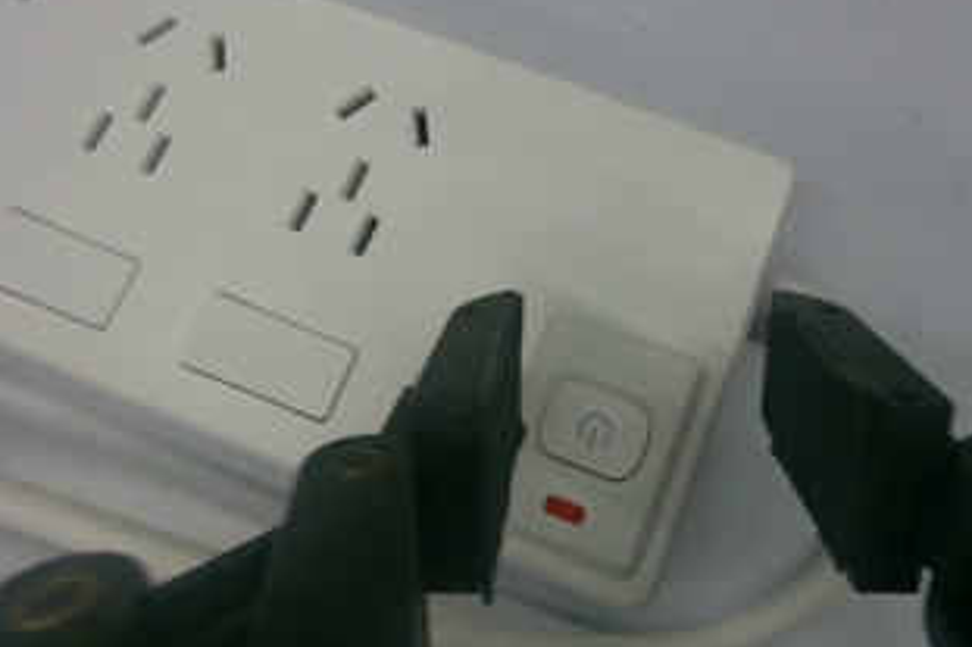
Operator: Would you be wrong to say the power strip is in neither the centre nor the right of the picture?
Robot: no
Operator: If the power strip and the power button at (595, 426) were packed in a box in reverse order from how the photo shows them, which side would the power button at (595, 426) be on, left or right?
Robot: left
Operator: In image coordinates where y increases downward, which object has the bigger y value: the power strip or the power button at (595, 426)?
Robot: the power button
